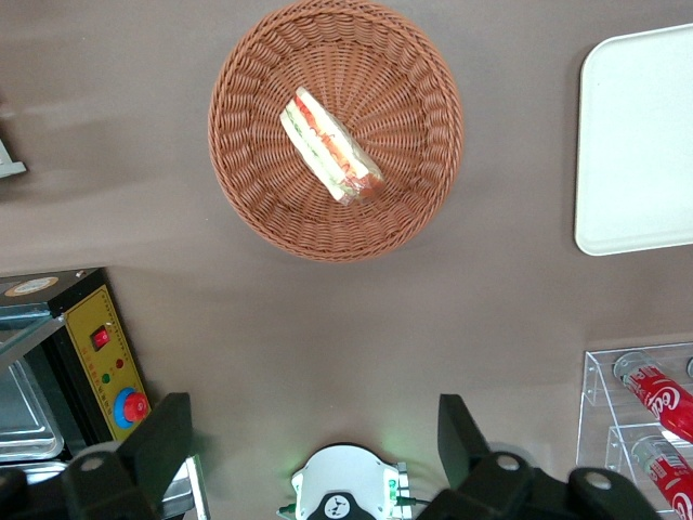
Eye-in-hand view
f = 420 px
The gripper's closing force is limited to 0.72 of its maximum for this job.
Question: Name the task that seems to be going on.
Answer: Moving a wrapped sandwich, using a basket

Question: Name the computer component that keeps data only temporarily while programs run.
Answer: RAM

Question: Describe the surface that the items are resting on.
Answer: A plain grey tabletop

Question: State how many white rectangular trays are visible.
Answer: There is one white rectangular tray.

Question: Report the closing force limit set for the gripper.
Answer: 0.72 of maximum

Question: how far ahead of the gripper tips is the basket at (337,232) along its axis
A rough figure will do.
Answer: 16 inches

